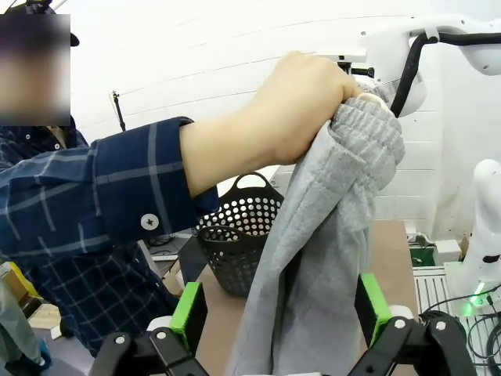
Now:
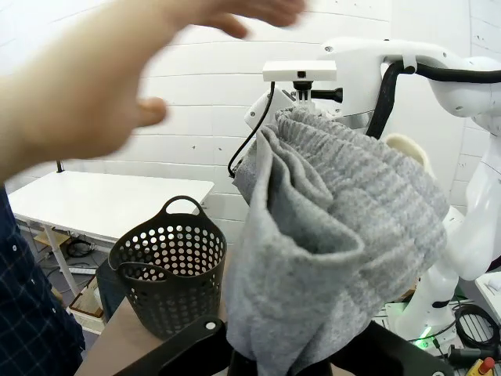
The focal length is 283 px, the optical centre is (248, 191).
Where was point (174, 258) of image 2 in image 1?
[247, 227]
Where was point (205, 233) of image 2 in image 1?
[272, 202]
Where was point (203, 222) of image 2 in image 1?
[269, 193]
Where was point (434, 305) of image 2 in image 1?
[484, 259]
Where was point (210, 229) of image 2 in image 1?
[276, 198]
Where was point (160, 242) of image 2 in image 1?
[234, 214]
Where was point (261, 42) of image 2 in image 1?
[307, 24]
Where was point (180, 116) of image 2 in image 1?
[242, 103]
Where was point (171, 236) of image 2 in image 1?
[243, 208]
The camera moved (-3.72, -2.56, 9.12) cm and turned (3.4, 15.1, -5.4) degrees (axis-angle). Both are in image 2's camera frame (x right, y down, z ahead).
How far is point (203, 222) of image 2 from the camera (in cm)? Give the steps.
In image 1: (269, 193)
Lens distortion: small
Corrected for the turn = (269, 193) rotated by (-3.4, -15.1, 5.4) degrees = (193, 208)
Disparity in y = 208 − 222 = -14 px
Pixels from centre = 208 − 191 = 17 px
Depth = (focal length × move down − pixels from centre × move ahead) / disparity = (283 × (-2.56) − 17 × 9.12) / (-14) = (-724.48 − 155.04) / (-14) = -879.52 / (-14) = 62.8 cm
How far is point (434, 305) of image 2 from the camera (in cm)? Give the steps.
In image 1: (484, 259)
Lens distortion: too large to triangulate
Depth by eye ≈ 58.1 cm
